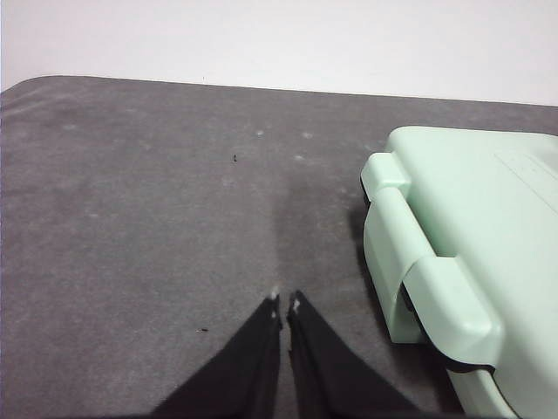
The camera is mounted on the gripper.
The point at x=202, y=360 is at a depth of 236 mm.
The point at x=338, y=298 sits 286 mm from the camera.
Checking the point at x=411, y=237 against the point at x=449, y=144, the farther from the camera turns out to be the point at x=449, y=144.
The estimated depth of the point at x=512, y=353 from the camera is 163 mm.
